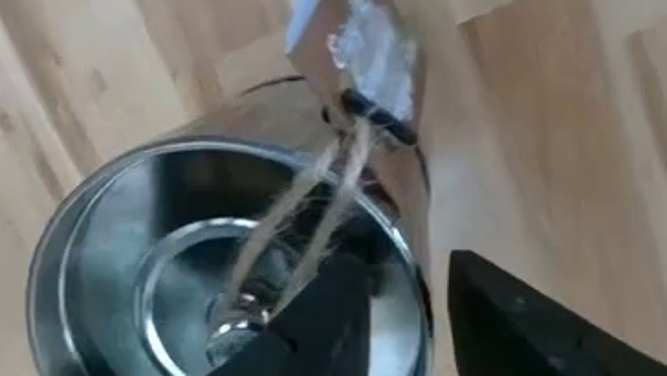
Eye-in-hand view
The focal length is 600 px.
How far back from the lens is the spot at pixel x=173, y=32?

0.184 m

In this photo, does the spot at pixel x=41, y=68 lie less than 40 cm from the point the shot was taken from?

yes

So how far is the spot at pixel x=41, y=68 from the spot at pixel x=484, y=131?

0.143 m

